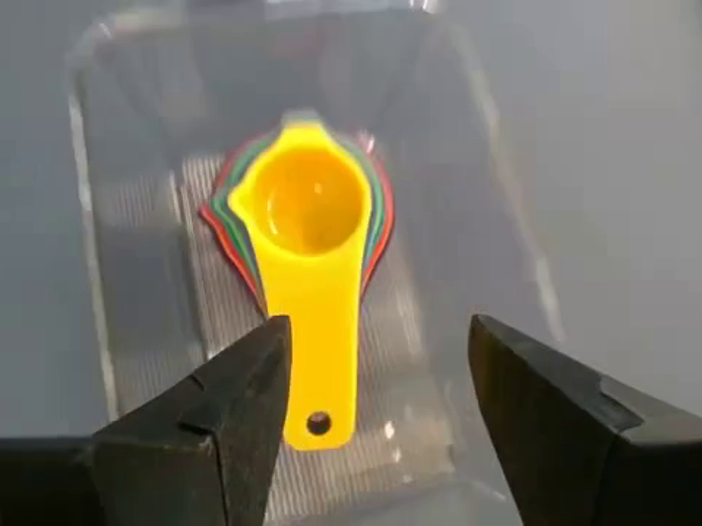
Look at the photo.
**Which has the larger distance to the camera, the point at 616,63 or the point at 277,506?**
Of the pair the point at 616,63 and the point at 277,506, the one farther out is the point at 616,63.

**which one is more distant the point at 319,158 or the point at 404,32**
Out of the point at 319,158 and the point at 404,32, the one further from the camera is the point at 404,32.

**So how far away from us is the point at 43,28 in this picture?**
Along the camera's viewing axis, the point at 43,28 is 11.3 in out.

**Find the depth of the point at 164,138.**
Seen from the camera, the point at 164,138 lies at a depth of 11.1 in.

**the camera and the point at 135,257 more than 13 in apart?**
No.

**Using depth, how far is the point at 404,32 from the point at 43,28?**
The distance from the point at 404,32 to the point at 43,28 is 8.9 in.

